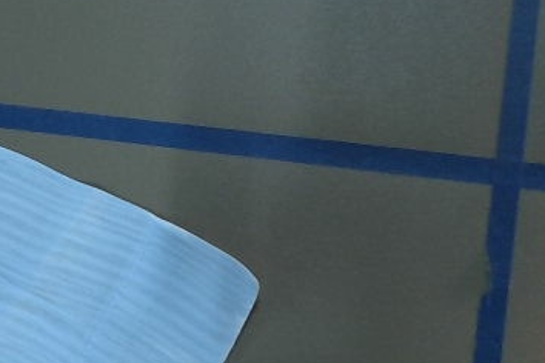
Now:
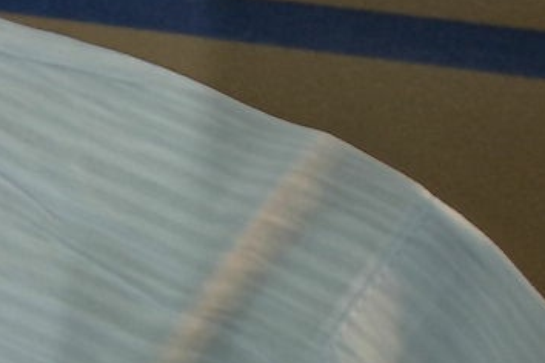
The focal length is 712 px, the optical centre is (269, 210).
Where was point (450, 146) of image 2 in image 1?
[171, 197]
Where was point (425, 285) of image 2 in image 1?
[151, 272]
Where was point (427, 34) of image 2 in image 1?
[160, 136]
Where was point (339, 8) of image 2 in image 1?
[114, 122]
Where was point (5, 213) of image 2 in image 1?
out of view
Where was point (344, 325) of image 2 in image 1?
[106, 294]
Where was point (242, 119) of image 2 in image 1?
[59, 181]
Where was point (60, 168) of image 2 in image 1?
out of view
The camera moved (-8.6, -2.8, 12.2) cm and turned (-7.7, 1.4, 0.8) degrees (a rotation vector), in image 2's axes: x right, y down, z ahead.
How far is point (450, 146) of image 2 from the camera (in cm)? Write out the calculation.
Same point in image 1: (171, 197)
Lens distortion: small
Without the rotation = (171, 197) rotated by (7.7, -1.4, -0.8) degrees = (151, 102)
Disparity in x = 151 - 450 = -299 px
Pixels from centre = 151 - 269 = -118 px
Depth = (focal length * move right - pixels from centre * move ahead) / disparity = (712 * (-8.6) - (-118) * 12.2) / (-299) = (-6123.2 - (-1439.6)) / (-299) = -4683.6 / (-299) = 15.7 cm
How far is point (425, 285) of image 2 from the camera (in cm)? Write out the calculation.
Same point in image 1: (151, 272)
Lens distortion: small
Without the rotation = (151, 272) rotated by (7.7, -1.4, -0.8) degrees = (134, 178)
Disparity in x = 134 - 425 = -291 px
Pixels from centre = 134 - 269 = -135 px
Depth = (focal length * move right - pixels from centre * move ahead) / disparity = (712 * (-8.6) - (-135) * 12.2) / (-291) = (-6123.2 - (-1647)) / (-291) = -4476.2 / (-291) = 15.4 cm
